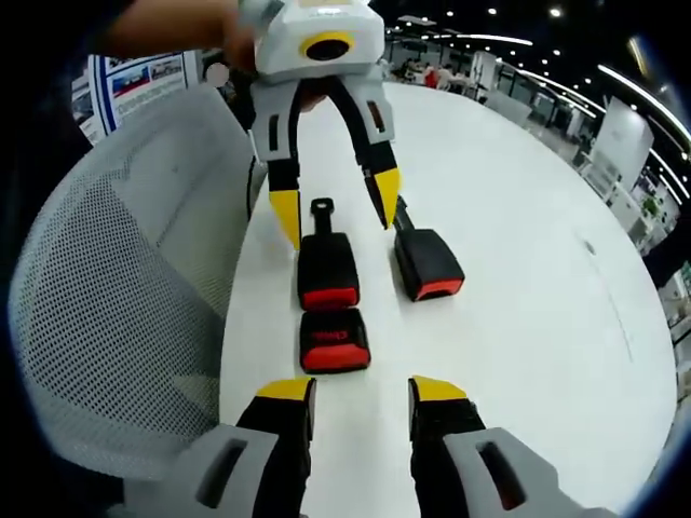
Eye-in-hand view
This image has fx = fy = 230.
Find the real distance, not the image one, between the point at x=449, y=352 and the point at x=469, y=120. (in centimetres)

88.3 centimetres.

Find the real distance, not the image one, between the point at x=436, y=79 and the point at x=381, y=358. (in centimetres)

531.1 centimetres.

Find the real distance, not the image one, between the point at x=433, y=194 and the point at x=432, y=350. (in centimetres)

23.1 centimetres.

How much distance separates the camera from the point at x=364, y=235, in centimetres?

25.7 centimetres.

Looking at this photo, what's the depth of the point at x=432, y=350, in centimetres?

18.1 centimetres.

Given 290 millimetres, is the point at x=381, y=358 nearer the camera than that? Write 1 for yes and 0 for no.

1

